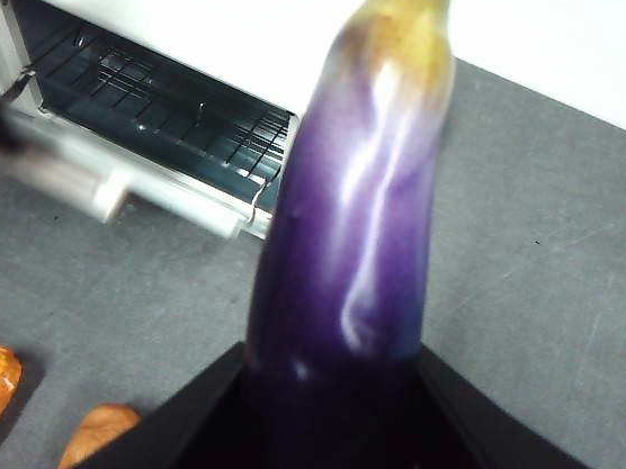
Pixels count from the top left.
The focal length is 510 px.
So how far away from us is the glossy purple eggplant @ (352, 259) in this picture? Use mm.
81
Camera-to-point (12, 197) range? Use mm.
503
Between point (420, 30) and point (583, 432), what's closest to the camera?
point (420, 30)
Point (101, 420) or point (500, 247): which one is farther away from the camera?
point (500, 247)
